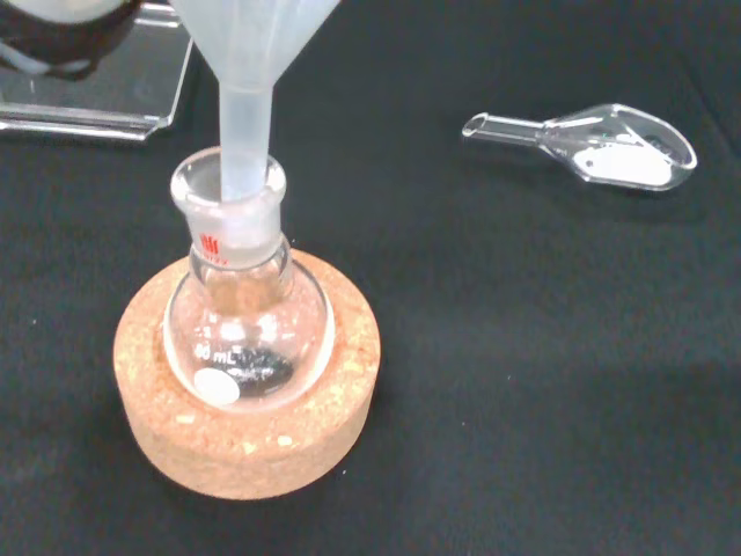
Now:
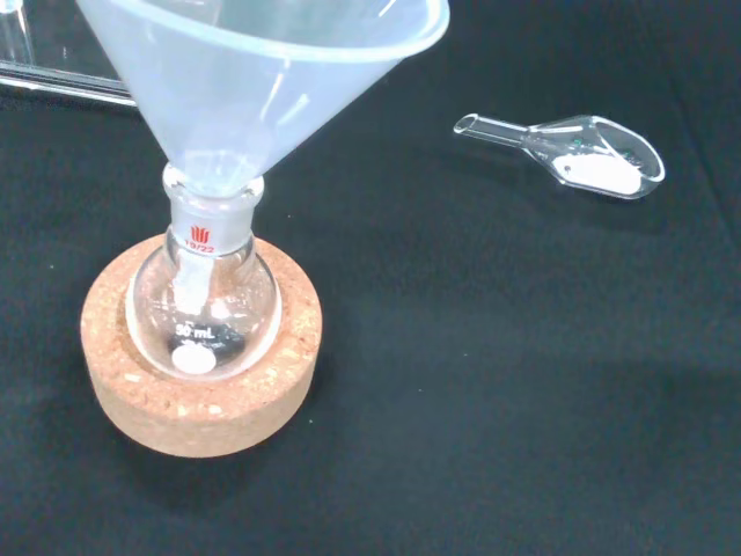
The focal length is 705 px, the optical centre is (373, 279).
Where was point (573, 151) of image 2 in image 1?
[595, 144]
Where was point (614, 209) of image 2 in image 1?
[645, 202]
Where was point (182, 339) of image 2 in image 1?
[230, 369]
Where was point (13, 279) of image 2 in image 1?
[34, 328]
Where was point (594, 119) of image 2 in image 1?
[615, 108]
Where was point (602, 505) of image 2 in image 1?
[688, 510]
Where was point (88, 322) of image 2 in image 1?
[123, 365]
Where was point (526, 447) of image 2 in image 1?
[598, 456]
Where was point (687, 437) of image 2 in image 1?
out of view
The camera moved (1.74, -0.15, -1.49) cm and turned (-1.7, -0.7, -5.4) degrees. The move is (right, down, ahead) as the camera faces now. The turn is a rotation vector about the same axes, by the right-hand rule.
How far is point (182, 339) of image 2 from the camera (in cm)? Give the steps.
Same point in image 1: (230, 369)
Lens distortion: small
Corrected for the turn = (230, 369) rotated by (1.7, 0.7, 5.4) degrees = (233, 334)
Disparity in x = 233 - 182 = 51 px
Pixels from centre = 233 - 373 = -140 px
Depth = (focal length * move right - pixels from centre * move ahead) / disparity = (705 * 1.74 - (-140) * (-1.49)) / 51 = (1226.7 - 208.6) / 51 = 1018.1 / 51 = 20.0 cm
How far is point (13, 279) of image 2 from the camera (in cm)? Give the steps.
Same point in image 1: (34, 328)
Lens distortion: small
Corrected for the turn = (34, 328) rotated by (1.7, 0.7, 5.4) degrees = (43, 275)
Disparity in x = 43 - 13 = 30 px
Pixels from centre = 43 - 373 = -330 px
Depth = (focal length * move right - pixels from centre * move ahead) / disparity = (705 * 1.74 - (-330) * (-1.49)) / 30 = (1226.7 - 491.7) / 30 = 735 / 30 = 24.5 cm
